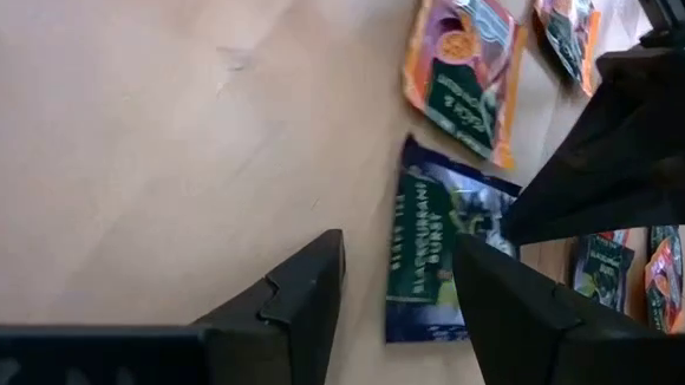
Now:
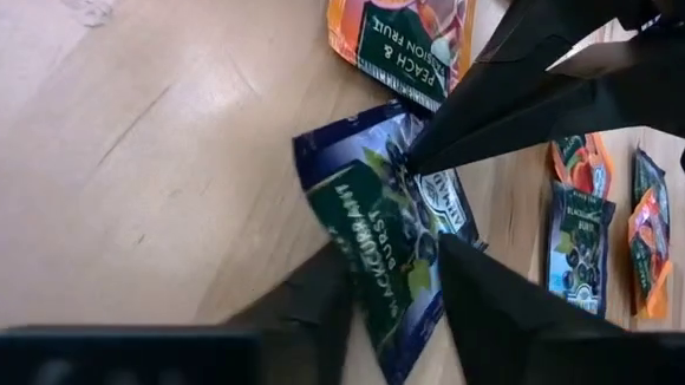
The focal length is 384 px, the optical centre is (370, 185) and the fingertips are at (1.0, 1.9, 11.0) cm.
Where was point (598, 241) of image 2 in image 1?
[617, 285]
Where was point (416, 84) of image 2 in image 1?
[469, 130]
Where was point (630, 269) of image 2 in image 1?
[645, 316]
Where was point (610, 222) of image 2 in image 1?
[628, 268]
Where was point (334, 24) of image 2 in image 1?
[408, 75]
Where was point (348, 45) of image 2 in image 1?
[419, 94]
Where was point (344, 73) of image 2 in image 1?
[413, 116]
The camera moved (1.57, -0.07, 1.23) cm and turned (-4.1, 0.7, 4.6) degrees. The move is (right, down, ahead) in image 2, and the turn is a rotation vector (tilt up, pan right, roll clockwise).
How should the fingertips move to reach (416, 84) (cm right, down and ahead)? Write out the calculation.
Same point in image 1: (469, 130)
Lens distortion: small
Without the rotation = (469, 130) rotated by (4.1, -0.7, -4.6) degrees = (459, 94)
Shift in x = 459 - 416 = 43 px
Pixels from centre = 459 - 370 = 89 px
Depth = (focal length × move right - pixels from centre × move ahead) / shift = (384 × 1.57 - 89 × 1.23) / 43 = (602.88 - 109.47) / 43 = 493.41 / 43 = 11.5 cm
Right of the camera = (x - centre x) × depth / focal length = (416 - 370) × 11.5 / 384 = 1.4 cm
Down from the camera = (y - centre y) × depth / focal length = (84 - 185) × 11.5 / 384 = -3.0 cm
Offset = (right, down, depth) - fingertips = (1.4, -3.0, 11.5) - (1.0, 1.9, 11.0) = (0.4, -4.9, 0.5) cm
Between the fingers? no
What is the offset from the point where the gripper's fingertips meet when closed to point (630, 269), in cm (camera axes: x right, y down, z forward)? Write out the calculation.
Same point in image 1: (645, 316)
Lens distortion: small, but the parallax is too slight for a reliable depth
Estimated depth ≈ 23.7 cm
Right of the camera ≈ 16.2 cm
Down from the camera ≈ 5.3 cm
Offset = (right, down, depth) - fingertips = (16.2, 5.3, 23.7) - (1.0, 1.9, 11.0) = (15.2, 3.4, 12.7) cm
Between the fingers? no
